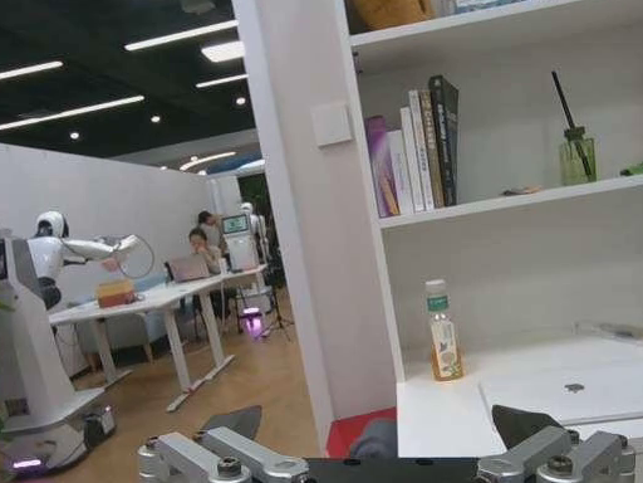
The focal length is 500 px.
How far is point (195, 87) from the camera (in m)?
5.972
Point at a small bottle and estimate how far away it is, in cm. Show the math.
Location: (446, 356)
Edges: (435, 281), (449, 381)
Size in pixels = √((449 − 435)² + (381 − 281)²) = 101 px
Real size ≈ 20.4 cm
Depth = focal length × real size / size in pixels = 500 × 20.4 / 101 = 101.0 cm
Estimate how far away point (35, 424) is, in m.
2.560
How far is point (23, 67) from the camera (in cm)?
590.8
